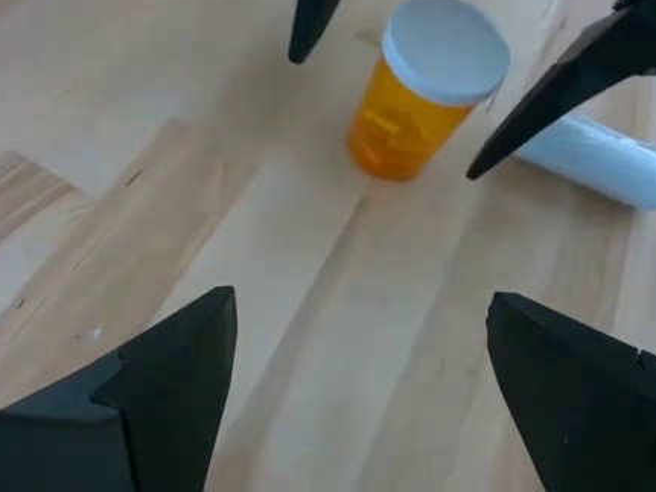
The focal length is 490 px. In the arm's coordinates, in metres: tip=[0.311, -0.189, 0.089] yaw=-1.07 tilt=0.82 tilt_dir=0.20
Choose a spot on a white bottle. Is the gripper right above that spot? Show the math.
White bottle: at (603, 159)
Spot straight below the gripper: (280, 360)
Gap right in the picture ≈ 0.138 m
Gap up in the picture ≈ 0.089 m
Picture right, in the arm's axes = (cos(yaw), sin(yaw)) = (cos(-1.07), sin(-1.07)) = (0.480, -0.877)
Picture up, in the arm's axes = (-sin(yaw), cos(yaw)) = (0.877, 0.480)
Move = gap right * picture right + gap up * picture up = 0.138 * (0.480, -0.877) + 0.089 * (0.877, 0.480) = (0.144, -0.078) m
Goal = tip + move = (0.311, -0.189) + (0.144, -0.078) = (0.455, -0.267) m
Distance to move = sqrt(0.144^2 + (-0.078)^2) = 0.164 m
Lined up (within 0.02 m)? 0.164 >= 0.02, so no
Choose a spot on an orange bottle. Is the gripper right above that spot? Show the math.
Orange bottle: at (443, 63)
Spot straight below the gripper: (280, 360)
Gap right in the picture ≈ 0.036 m
Gap up in the picture ≈ 0.086 m
Picture right, in the arm's axes = (cos(yaw), sin(yaw)) = (cos(-1.07), sin(-1.07)) = (0.480, -0.877)
Picture up, in the arm's axes = (-sin(yaw), cos(yaw)) = (0.877, 0.480)
Move = gap right * picture right + gap up * picture up = 0.036 * (0.480, -0.877) + 0.086 * (0.877, 0.480) = (0.093, 0.010) m
Goal = tip + move = (0.311, -0.189) + (0.093, 0.010) = (0.404, -0.179) m
Distance to move = sqrt(0.093^2 + 0.010^2) = 0.094 m
Lined up (within 0.02 m)? 0.094 >= 0.02, so no
